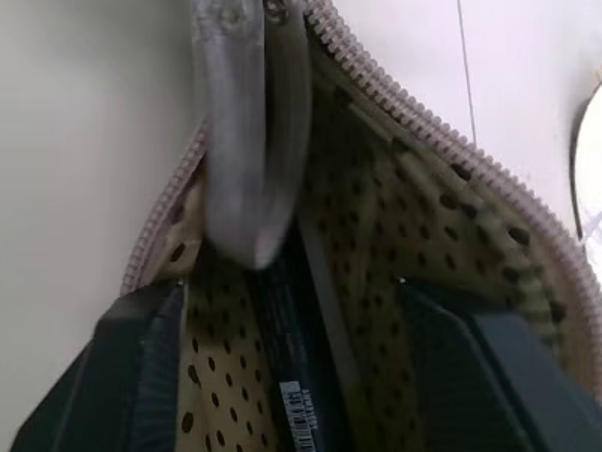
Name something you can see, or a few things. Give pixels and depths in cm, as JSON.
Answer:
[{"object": "red marker", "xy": [307, 398], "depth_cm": 14.3}]

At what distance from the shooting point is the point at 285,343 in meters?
0.145

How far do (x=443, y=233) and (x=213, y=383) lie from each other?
0.065 m

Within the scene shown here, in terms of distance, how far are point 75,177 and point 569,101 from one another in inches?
15.09

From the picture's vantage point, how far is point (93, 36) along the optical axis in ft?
0.527

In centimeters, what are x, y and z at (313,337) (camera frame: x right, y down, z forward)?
(0.3, 2.8, 14.7)

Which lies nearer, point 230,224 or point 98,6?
point 230,224

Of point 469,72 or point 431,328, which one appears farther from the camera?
point 469,72

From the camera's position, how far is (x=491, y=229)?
9.6 centimetres

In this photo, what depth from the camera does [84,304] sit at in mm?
144

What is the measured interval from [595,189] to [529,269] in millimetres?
322

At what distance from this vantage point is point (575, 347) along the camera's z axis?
9.4cm

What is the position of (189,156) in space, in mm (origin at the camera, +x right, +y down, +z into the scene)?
(-20, -12, 106)

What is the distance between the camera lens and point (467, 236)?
0.101 m

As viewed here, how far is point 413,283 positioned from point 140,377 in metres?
0.057

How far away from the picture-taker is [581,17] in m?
0.490

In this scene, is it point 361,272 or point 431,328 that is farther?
point 361,272

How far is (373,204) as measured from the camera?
0.120 m
